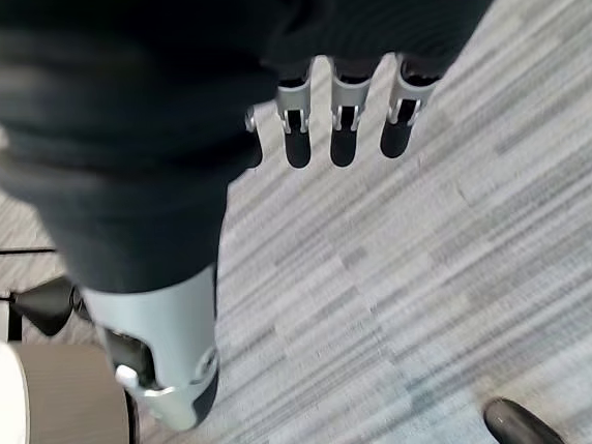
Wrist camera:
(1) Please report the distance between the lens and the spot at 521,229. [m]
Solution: 0.595 m
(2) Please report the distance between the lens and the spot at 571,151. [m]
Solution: 0.597 m
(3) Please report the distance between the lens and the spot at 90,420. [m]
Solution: 0.775 m
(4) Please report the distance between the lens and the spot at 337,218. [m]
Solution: 0.741 m
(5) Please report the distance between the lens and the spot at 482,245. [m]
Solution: 0.611 m
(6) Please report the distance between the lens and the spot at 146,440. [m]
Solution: 0.789 m
